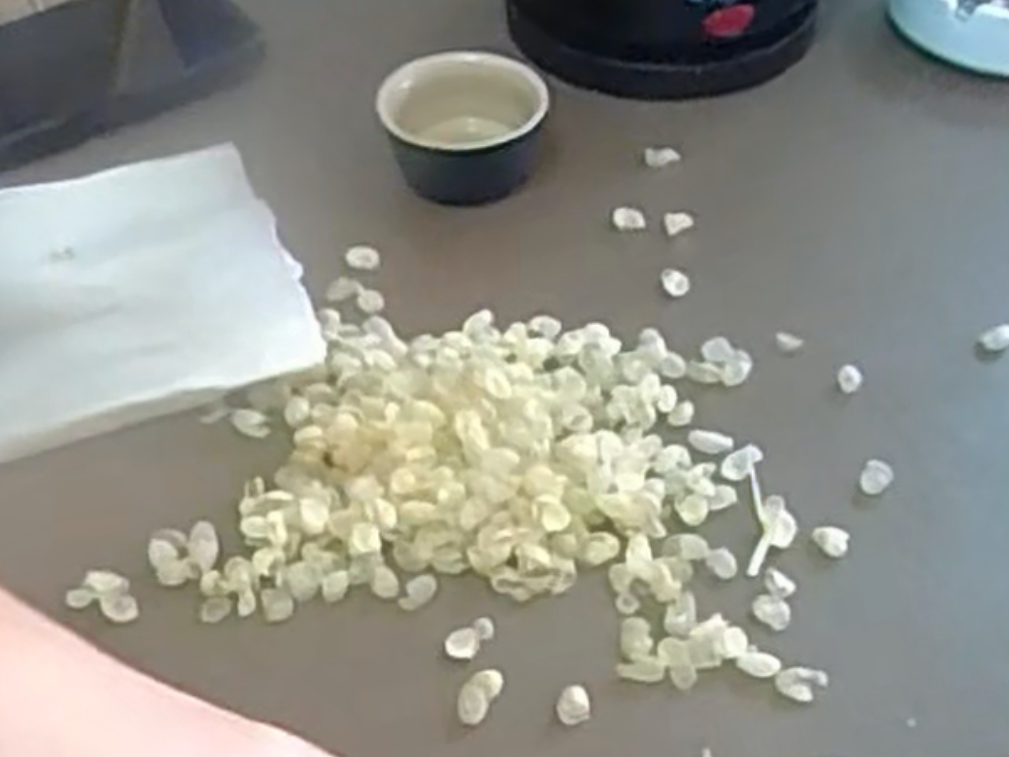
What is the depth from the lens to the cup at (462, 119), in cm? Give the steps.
Edges: (375, 106), (550, 106)
Physical size across the view ~ 6.3 cm
Size in the image = 550 - 375 = 175 px
Focal length ~ 1300 px
Depth = focal length * physical size / size in the image = 1300 * 6.3 / 175 = 46.8 cm
